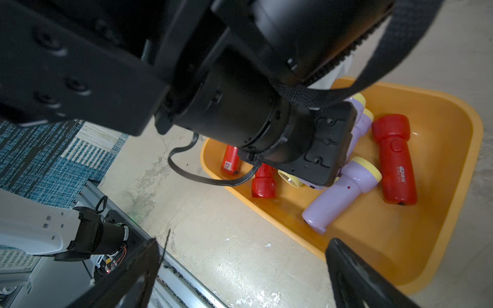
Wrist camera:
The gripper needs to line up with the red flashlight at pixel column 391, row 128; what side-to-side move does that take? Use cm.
Right: 22.1 cm
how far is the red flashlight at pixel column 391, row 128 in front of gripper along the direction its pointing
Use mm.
188 mm
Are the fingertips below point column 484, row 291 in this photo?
No
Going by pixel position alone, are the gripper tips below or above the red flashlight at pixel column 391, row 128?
Below
